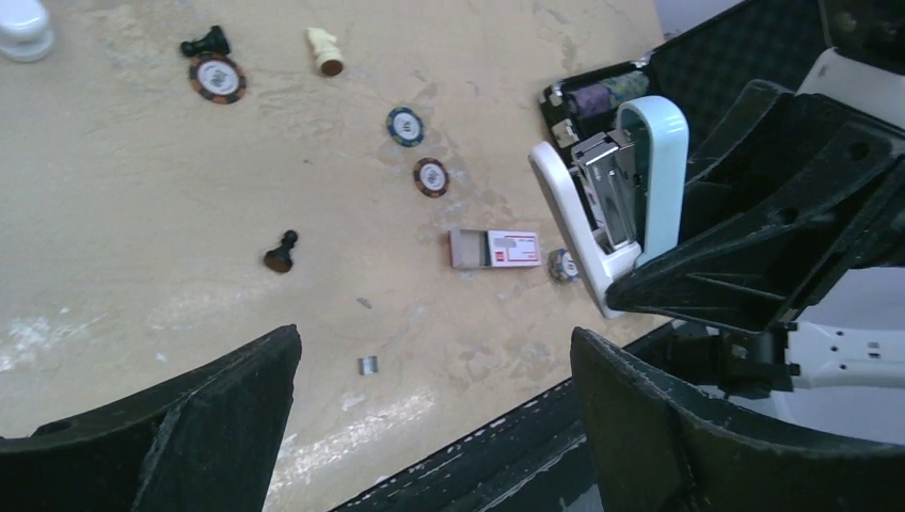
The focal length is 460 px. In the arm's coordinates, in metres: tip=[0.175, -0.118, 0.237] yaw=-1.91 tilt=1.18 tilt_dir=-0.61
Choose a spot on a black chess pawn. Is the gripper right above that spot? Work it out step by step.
Black chess pawn: at (278, 260)
Where the gripper would land: (268, 358)
Gap right in the image ≈ -0.005 m, ignoring height (the point only appears right of the landing spot because of the viewpoint)
Gap up in the image ≈ 0.069 m
Image right, in the arm's axes = (cos(yaw), sin(yaw)) = (cos(-1.91), sin(-1.91)) = (-0.333, -0.943)
Image up, in the arm's axes = (-sin(yaw), cos(yaw)) = (0.943, -0.333)
Move = gap right * image right + gap up * image up = -0.005 * (-0.333, -0.943) + 0.069 * (0.943, -0.333) = (0.067, -0.018) m
Goal = tip + move = (0.175, -0.118) + (0.067, -0.018) = (0.242, -0.136) m
Distance to move = sqrt(0.067^2 + (-0.018)^2) = 0.069 m
Lined up (within 0.02 m)? 0.069 >= 0.02, so no
